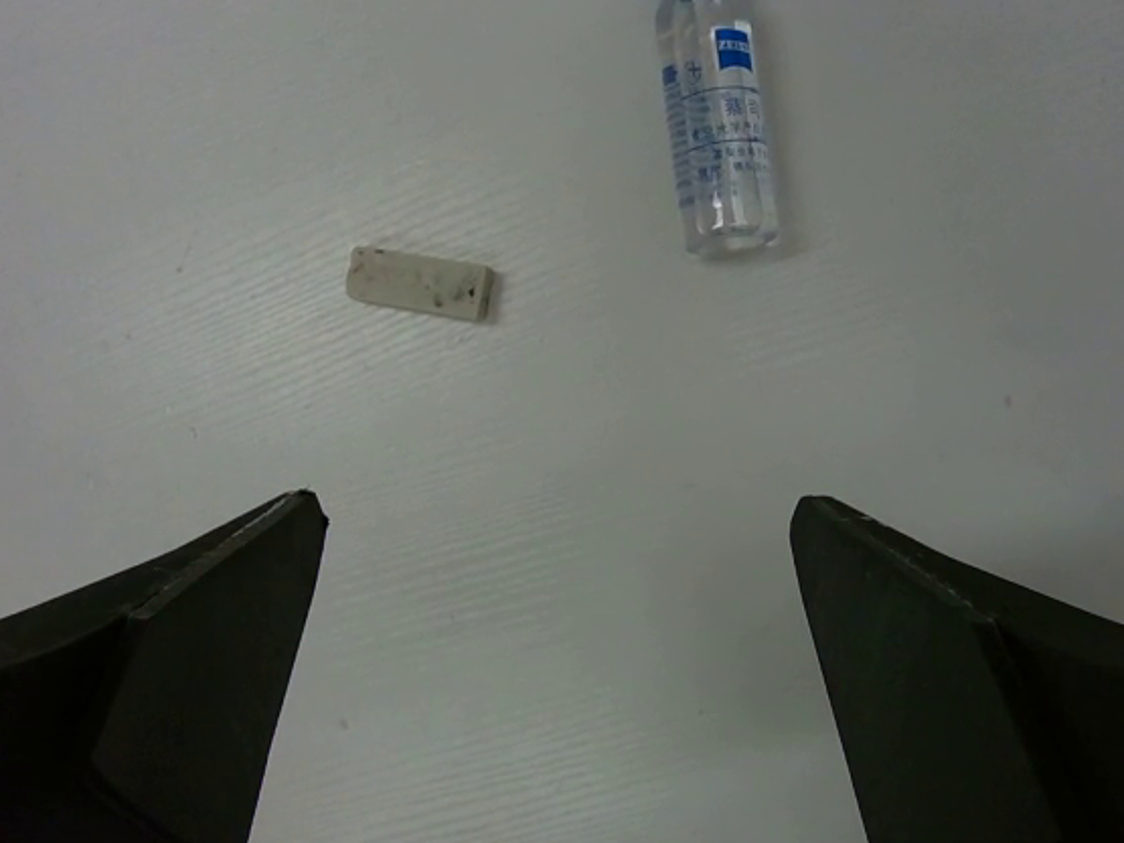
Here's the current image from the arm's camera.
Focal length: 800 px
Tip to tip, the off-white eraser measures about 2.2 in.
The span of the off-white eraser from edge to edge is 0.8 in.
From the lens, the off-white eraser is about 11.6 in away.
